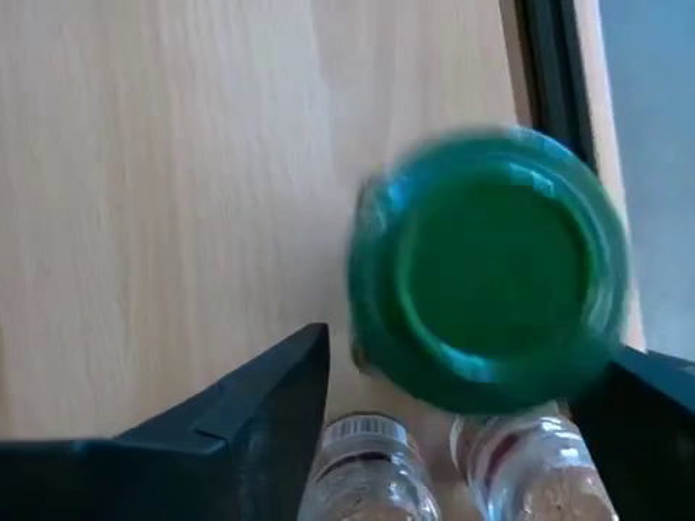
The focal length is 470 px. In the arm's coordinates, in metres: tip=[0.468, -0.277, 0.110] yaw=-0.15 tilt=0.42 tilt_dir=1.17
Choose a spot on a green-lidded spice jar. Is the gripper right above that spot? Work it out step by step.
Green-lidded spice jar: at (488, 275)
Going straight down, the gripper lands at: (447, 340)
Offset right in the image ≈ -0.003 m
Offset up in the image ≈ 0.014 m
Image right, in the arm's axes = (cos(yaw), sin(yaw)) = (cos(-0.15), sin(-0.15)) = (0.989, -0.149)
Image up, in the arm's axes = (-sin(yaw), cos(yaw)) = (0.149, 0.989)
Move = offset right * image right + offset up * image up = -0.003 * (0.989, -0.149) + 0.014 * (0.149, 0.989) = (-0.001, 0.014) m
New position = tip + move = (0.468, -0.277) + (-0.001, 0.014) = (0.467, -0.263) m
Length of the move = sqrt((-0.001)^2 + 0.014^2) = 0.014 m
Lined up (within 0.02 m)? 0.014 < 0.02, so yes
